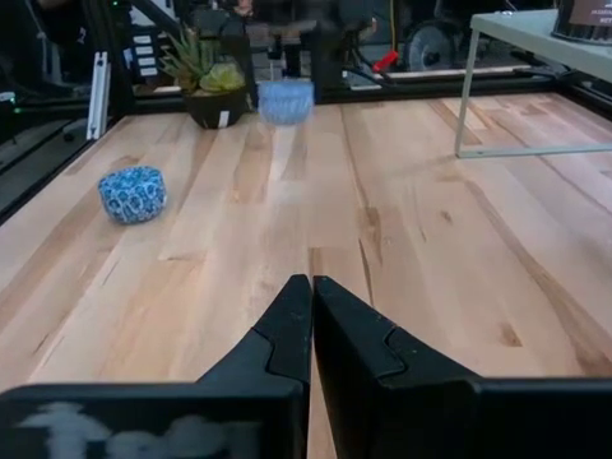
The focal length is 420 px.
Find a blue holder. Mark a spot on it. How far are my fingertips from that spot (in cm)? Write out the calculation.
Where the fingertips would meet: at (319, 298), depth ≈ 10.9 cm
Blue holder: at (131, 186), depth ≈ 39.5 cm
Forward = object depth − fingertip depth = 39.5 − 10.9 = 28.6 cm
Right of the fingertips ≈ -15.1 cm
Down from the fingertips ≈ -5.8 cm
Straight-line distance = √(forward² + right² + down²) = √(28.6² + (-15.1)² + (-5.8)²) = 32.9 cm
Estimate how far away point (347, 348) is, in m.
0.074
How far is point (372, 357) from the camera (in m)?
0.065
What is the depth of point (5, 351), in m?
0.277
